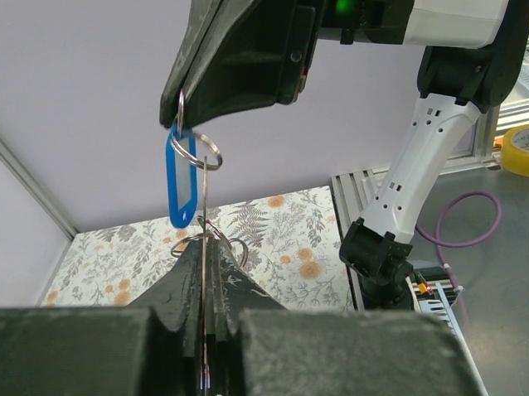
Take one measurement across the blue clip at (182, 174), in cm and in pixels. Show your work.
Physical size ≈ 1.3 cm
Opposite edges: (167, 176), (196, 174)
Size in pixels = √((196 - 167)² + (176 - 174)²) = 29 px
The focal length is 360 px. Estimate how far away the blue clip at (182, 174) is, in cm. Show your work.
Distance from the camera = focal length · physical size / size in pixels = 360 · 1.3 / 29 = 16.1 cm
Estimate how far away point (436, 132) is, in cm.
44.2
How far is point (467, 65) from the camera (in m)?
0.41
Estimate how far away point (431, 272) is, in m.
0.58
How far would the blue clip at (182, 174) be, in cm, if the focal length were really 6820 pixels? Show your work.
Distance from the camera = focal length · physical size / size in pixels = 6820 · 1.3 / 29 = 305.7 cm
